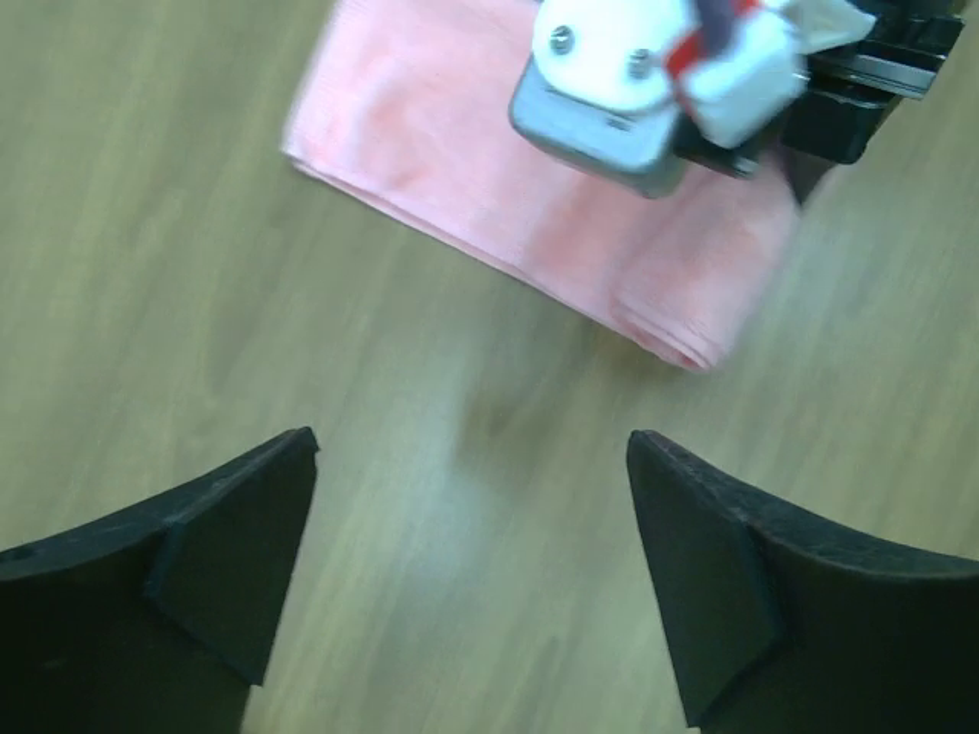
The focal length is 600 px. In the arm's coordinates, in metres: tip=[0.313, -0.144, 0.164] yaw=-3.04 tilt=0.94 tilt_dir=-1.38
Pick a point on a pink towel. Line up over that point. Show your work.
Pink towel: pixel (400, 121)
Going straight down, the gripper lands at: (521, 422)
Error right in the picture ≈ -0.059 m
Error up in the picture ≈ 0.154 m
Picture right, in the arm's axes = (cos(yaw), sin(yaw)) = (cos(-3.04), sin(-3.04)) = (-0.995, -0.101)
Picture up, in the arm's axes = (-sin(yaw), cos(yaw)) = (0.101, -0.995)
Move = error right × picture right + error up × picture up = -0.059 × (-0.995, -0.101) + 0.154 × (0.101, -0.995) = (0.074, -0.147) m
Goal = tip + move = (0.313, -0.144) + (0.074, -0.147) = (0.387, -0.291) m
Length of the move = √(0.074² + (-0.147)²) = 0.165 m
Lined up before the move (within 0.02 m)? 0.165 ≥ 0.02, so no
